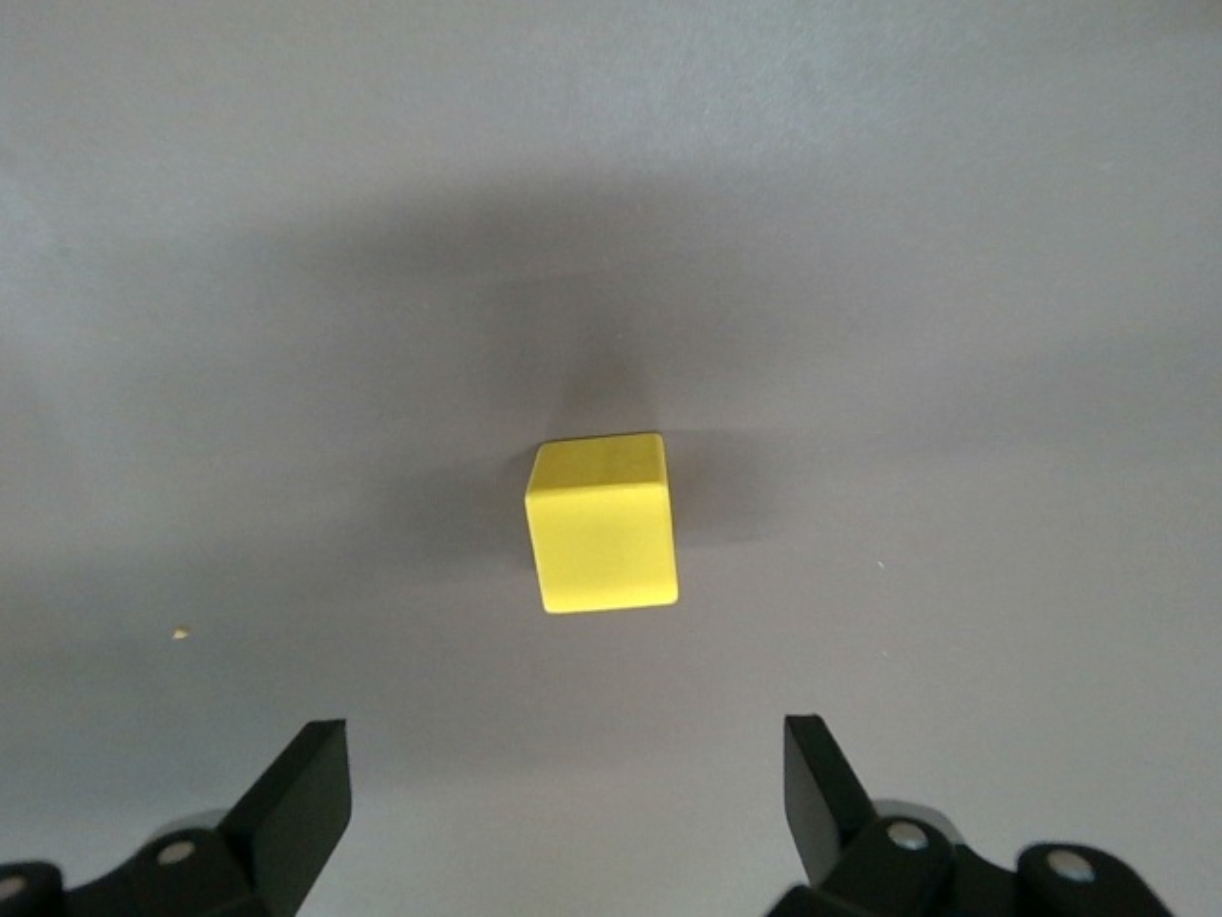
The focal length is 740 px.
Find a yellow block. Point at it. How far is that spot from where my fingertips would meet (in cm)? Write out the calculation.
Where the fingertips would meet: pixel (566, 730), depth ≈ 16.4 cm
Yellow block: pixel (596, 491), depth ≈ 26.1 cm
Forward = object depth − fingertip depth = 26.1 − 16.4 = 9.7 cm
Right of the fingertips ≈ 0.4 cm
Down from the fingertips ≈ -4.9 cm
Straight-line distance = √(forward² + right² + down²) = √(9.7² + 0.4² + (-4.9)²) = 10.9 cm
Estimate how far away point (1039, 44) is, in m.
0.24
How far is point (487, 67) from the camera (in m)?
0.25
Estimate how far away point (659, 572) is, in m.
0.27
